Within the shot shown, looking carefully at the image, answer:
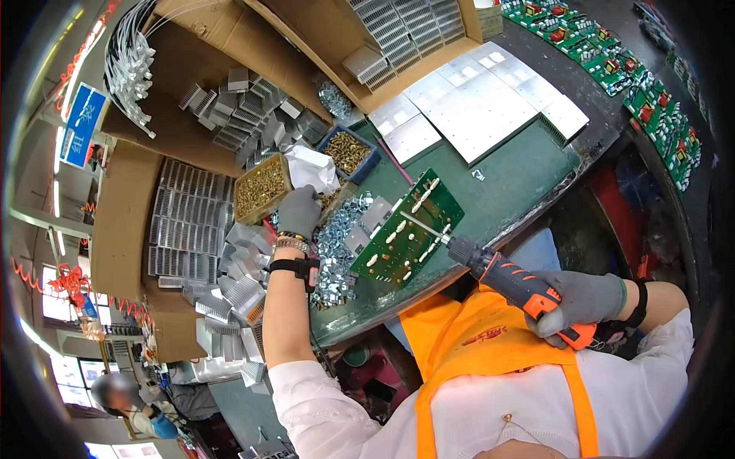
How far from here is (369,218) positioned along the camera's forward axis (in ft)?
1.31

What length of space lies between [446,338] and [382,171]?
40.9 cm

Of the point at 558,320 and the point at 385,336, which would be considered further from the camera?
the point at 385,336

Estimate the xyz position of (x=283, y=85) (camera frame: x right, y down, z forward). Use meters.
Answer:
(-0.179, -0.292, 0.420)

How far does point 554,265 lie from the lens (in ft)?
1.42

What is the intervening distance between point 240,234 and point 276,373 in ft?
1.36

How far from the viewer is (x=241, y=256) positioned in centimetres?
52.7

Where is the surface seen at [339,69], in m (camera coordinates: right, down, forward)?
(-0.079, -0.422, 0.551)

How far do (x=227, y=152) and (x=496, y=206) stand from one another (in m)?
0.72

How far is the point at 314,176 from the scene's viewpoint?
1.782 ft

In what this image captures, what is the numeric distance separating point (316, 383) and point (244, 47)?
563 millimetres

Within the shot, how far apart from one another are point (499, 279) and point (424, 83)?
0.49 meters

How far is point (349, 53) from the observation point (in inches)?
20.43

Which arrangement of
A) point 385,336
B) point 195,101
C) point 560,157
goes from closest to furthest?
point 560,157, point 195,101, point 385,336

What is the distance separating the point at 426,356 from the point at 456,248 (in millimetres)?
397

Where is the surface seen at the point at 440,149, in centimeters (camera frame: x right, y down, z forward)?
(15.8, -15.6, 47.8)

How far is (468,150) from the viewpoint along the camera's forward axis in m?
0.43

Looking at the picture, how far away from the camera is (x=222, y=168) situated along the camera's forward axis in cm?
57.6

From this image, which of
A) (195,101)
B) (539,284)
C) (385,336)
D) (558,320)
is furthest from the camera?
(385,336)

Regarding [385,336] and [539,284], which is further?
[385,336]

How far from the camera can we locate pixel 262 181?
1.876ft

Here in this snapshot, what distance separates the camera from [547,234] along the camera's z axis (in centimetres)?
46.8
